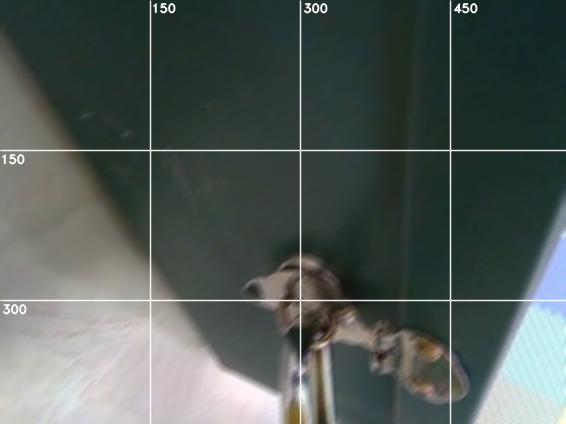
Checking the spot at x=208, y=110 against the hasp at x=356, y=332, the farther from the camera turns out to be the hasp at x=356, y=332.
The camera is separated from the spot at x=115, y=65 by seven centimetres.
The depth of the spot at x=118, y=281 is twelve centimetres.
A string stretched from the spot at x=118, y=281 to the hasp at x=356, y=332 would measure six centimetres.
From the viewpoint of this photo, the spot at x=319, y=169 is seven centimetres away.
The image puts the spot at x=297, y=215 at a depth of eight centimetres.
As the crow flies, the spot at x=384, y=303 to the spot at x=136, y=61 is five centimetres.
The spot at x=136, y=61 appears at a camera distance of seven centimetres.
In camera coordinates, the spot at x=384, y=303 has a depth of nine centimetres.
